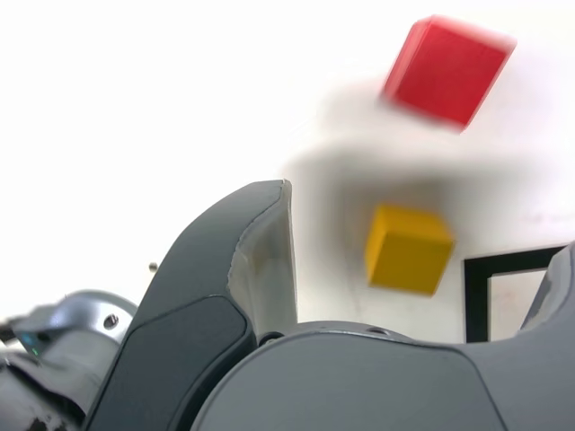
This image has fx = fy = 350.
The yellow cube @ (409, 249) is at a depth of 20.1 cm.
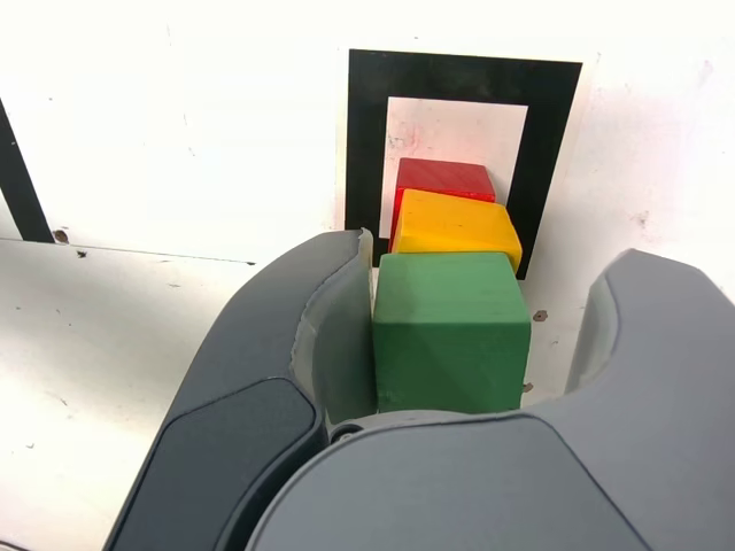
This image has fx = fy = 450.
The green cube @ (450, 334) is at a depth of 11.5 cm.
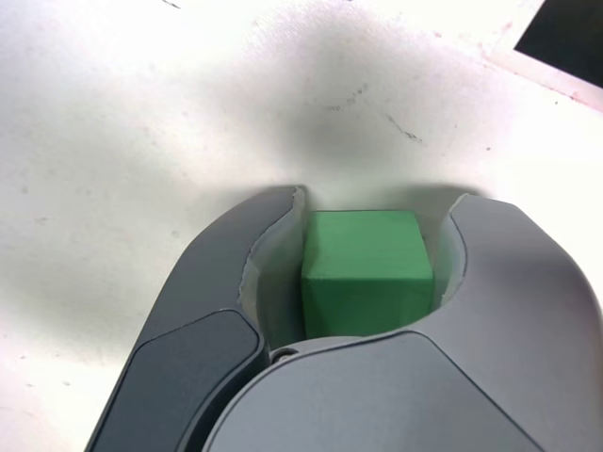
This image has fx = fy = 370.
Pixel (434, 50) is at a depth of 11.1 cm.
